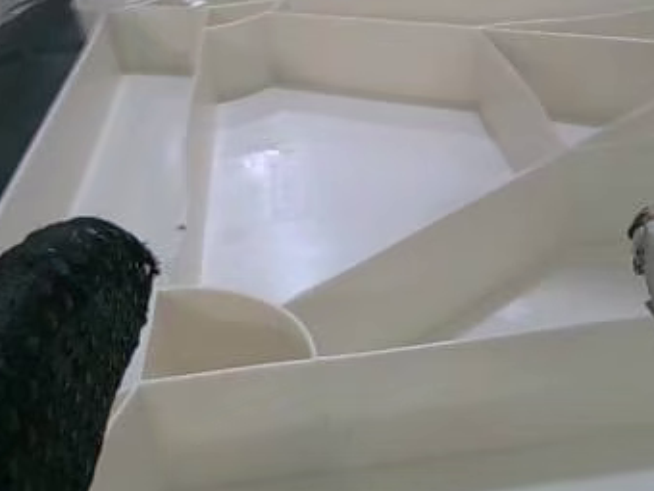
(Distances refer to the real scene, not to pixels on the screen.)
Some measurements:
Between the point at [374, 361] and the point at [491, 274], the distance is six centimetres.
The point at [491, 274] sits nineteen centimetres from the camera.
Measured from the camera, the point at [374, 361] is fifteen centimetres away.
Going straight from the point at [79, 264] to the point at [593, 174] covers fifteen centimetres.
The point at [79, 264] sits nine centimetres from the camera.
